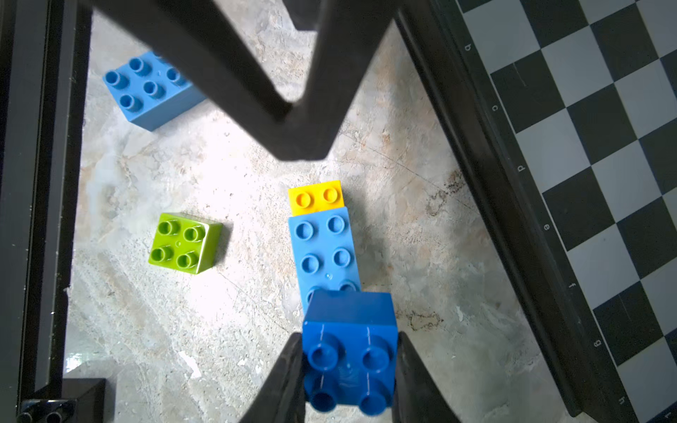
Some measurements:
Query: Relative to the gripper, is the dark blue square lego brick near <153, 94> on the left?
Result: Yes.
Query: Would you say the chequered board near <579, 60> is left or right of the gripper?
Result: Hmm, right.
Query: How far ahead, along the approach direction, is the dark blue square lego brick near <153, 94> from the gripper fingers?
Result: Something like 10.0 cm.
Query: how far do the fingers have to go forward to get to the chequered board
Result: Around 11.7 cm forward.
